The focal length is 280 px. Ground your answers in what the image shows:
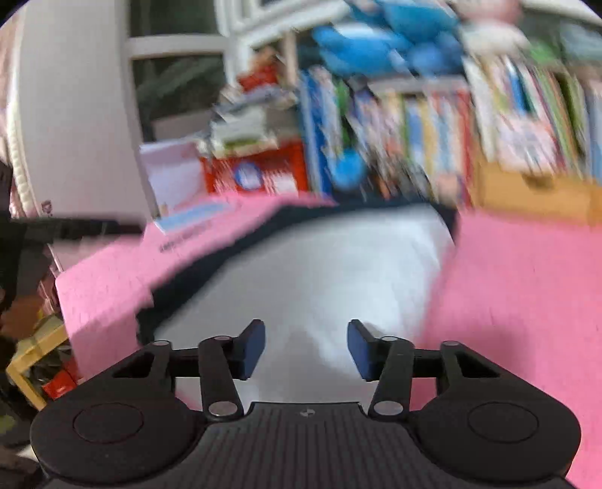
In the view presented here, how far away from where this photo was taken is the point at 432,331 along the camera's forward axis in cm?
21.3

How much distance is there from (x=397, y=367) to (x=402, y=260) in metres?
0.17

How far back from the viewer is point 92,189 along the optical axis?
20.65 inches

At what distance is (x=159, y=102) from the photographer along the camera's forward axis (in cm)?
63.4

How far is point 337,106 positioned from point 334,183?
0.548ft

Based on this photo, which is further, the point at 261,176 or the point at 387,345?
the point at 261,176

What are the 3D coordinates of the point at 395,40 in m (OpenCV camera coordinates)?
(0.172, -0.430, 0.408)

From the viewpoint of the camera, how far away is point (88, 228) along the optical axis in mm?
144

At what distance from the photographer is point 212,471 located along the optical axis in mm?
37

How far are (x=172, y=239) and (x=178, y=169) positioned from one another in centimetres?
32.3

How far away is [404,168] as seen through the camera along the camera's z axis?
1.720 feet

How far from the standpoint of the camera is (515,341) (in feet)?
0.59

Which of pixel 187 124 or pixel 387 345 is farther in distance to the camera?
pixel 187 124

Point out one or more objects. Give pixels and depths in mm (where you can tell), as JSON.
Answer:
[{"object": "garment", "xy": [331, 271]}, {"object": "pink cover", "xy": [527, 293], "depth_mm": 223}]

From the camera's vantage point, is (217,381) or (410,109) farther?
(410,109)

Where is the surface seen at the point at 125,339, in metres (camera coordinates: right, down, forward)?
(-0.199, 0.086, 0.252)

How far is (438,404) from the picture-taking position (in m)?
0.05

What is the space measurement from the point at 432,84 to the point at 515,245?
12.70 inches
